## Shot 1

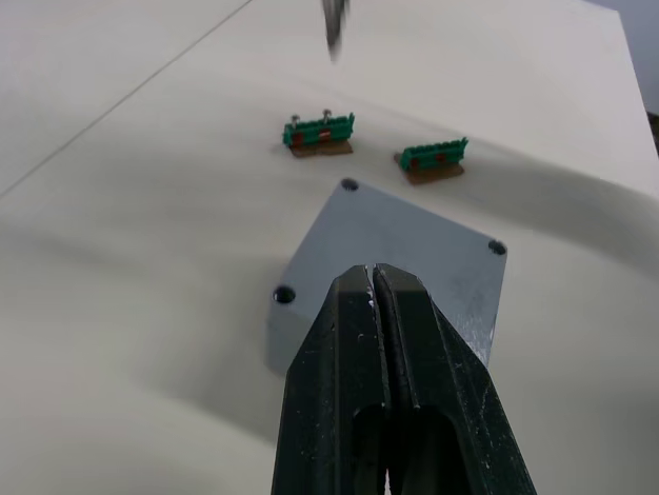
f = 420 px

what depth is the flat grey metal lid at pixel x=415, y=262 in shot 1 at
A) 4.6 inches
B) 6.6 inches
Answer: B
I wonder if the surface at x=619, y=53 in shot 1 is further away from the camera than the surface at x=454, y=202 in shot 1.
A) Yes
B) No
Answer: A
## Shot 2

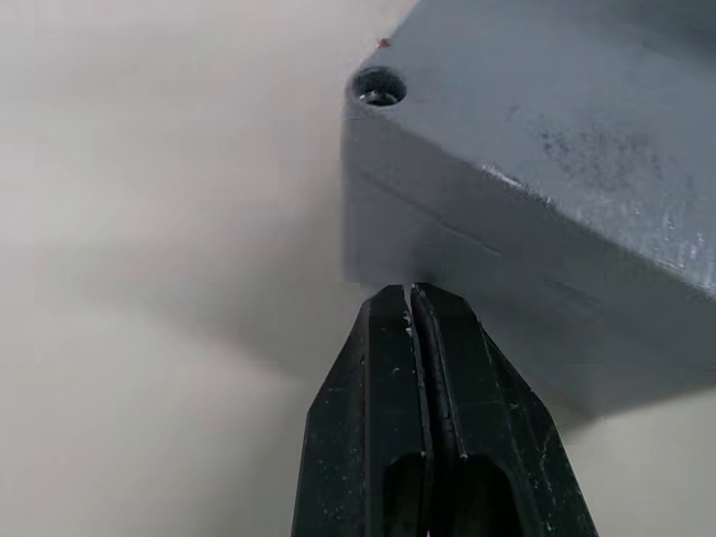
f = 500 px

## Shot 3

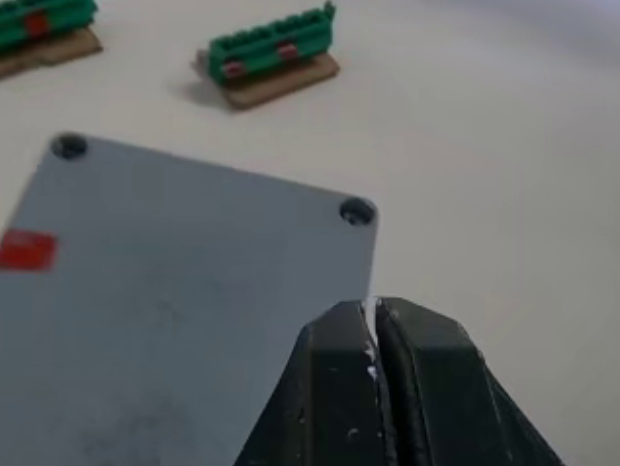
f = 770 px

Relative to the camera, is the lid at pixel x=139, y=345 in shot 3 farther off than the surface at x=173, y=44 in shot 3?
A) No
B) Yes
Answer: A
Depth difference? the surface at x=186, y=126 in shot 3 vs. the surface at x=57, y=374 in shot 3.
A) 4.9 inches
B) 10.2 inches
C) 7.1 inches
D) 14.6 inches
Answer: A
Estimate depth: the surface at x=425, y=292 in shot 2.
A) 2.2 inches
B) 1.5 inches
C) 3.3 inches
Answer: C
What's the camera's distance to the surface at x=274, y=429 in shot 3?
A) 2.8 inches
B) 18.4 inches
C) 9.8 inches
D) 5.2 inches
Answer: A
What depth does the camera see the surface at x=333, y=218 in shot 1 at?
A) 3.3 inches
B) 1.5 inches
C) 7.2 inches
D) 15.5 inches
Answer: C
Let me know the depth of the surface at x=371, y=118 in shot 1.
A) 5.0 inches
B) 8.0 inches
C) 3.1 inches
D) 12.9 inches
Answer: D
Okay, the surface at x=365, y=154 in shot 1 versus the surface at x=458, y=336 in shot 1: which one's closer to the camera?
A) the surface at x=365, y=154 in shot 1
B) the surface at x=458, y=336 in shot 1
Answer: B
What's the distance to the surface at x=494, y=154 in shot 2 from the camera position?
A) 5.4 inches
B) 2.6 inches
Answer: B
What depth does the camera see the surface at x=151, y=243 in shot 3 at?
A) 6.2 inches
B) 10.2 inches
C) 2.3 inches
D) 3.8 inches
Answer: A
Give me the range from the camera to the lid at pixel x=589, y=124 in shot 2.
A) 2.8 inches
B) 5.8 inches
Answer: A
